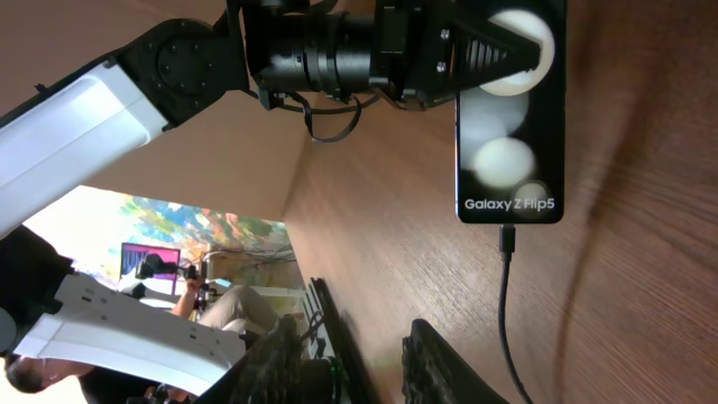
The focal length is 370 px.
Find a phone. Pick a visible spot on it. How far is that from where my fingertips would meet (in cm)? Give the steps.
Where the fingertips would meet: pixel (354, 334), depth ≈ 9.5 cm
Phone: pixel (509, 110), depth ≈ 24.8 cm
Forward = object depth - fingertip depth = 24.8 - 9.5 = 15.3 cm
Right of the fingertips ≈ 10.6 cm
Down from the fingertips ≈ -9.7 cm
Total distance = √(forward² + right² + down²) = √(15.3² + 10.6² + (-9.7)²) = 21.0 cm
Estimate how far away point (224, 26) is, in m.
0.260
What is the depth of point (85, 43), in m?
0.680
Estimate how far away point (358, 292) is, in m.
0.529
